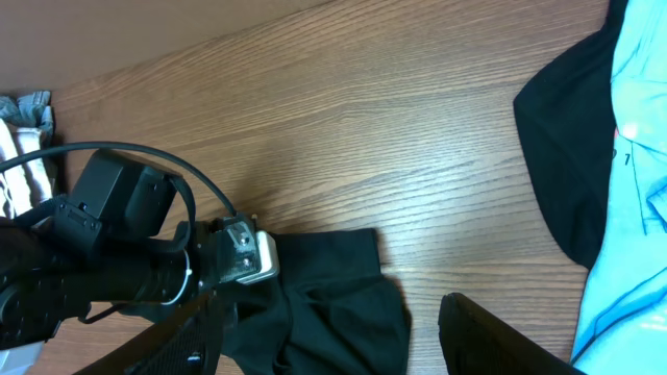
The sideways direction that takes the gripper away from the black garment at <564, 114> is left.
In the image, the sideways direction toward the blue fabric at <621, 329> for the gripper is right.
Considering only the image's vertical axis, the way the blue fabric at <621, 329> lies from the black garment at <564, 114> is down.
